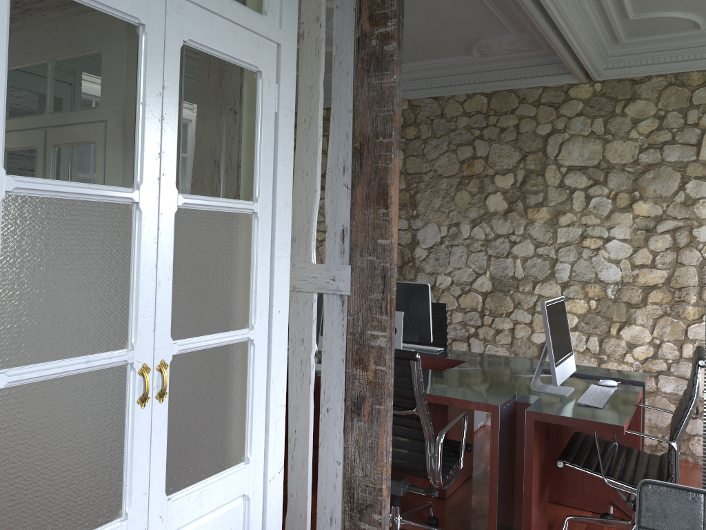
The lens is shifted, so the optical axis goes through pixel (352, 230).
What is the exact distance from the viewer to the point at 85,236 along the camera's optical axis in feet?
5.01

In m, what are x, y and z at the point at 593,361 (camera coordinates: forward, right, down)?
(4.66, 1.83, 1.00)

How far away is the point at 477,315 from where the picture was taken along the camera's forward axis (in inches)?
202

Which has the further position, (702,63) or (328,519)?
(702,63)

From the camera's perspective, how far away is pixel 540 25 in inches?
140

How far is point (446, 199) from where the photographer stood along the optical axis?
17.4 feet

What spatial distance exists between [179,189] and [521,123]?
149 inches

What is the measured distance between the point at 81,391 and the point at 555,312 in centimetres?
242

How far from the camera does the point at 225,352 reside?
1.98 m

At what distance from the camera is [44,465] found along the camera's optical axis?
144 cm

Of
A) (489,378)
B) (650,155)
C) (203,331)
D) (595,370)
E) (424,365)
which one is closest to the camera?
(203,331)

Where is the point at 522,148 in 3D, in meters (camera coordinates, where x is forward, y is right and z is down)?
(4.98, 1.39, -0.67)

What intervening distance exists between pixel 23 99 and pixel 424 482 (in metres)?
3.10

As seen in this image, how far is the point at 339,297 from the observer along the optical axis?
2460 mm

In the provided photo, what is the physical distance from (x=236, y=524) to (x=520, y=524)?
173 centimetres

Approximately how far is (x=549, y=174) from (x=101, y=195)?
3.99 m

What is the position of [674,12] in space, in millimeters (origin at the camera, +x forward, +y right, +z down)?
(3862, 2035, -1378)

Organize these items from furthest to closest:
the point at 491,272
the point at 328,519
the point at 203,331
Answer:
the point at 491,272, the point at 328,519, the point at 203,331

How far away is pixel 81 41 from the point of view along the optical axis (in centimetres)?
151

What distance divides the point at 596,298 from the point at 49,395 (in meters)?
4.13

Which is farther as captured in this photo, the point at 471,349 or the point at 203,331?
the point at 471,349

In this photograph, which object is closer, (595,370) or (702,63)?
(595,370)

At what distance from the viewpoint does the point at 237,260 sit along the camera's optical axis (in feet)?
6.63
